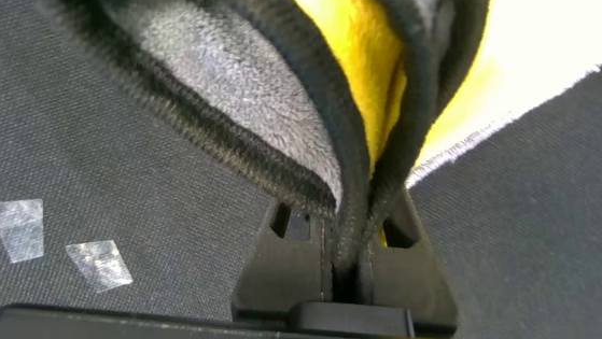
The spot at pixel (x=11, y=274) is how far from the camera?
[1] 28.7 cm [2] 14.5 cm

2

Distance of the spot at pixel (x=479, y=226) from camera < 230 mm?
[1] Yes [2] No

1

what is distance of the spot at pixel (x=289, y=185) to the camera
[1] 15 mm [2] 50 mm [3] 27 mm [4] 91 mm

4

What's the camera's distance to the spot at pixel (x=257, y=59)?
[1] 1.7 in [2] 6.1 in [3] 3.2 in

3

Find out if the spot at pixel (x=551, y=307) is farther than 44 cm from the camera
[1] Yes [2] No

2

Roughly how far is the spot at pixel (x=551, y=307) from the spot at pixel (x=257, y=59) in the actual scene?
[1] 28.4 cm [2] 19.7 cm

2

